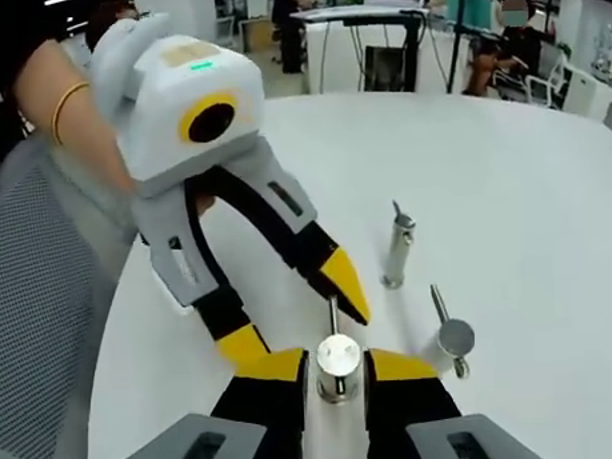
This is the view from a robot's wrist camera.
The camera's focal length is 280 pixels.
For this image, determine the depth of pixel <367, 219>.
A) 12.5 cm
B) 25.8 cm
B
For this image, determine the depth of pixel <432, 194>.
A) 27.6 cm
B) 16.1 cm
A
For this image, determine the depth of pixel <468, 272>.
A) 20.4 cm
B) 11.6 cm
A
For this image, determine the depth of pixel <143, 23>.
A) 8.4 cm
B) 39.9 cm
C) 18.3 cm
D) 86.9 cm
A
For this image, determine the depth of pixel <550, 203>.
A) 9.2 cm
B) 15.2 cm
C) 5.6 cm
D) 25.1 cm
D
